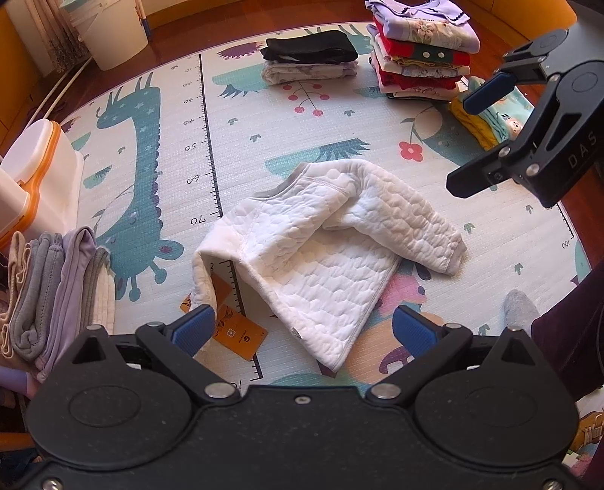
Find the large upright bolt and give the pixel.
Large upright bolt not found.
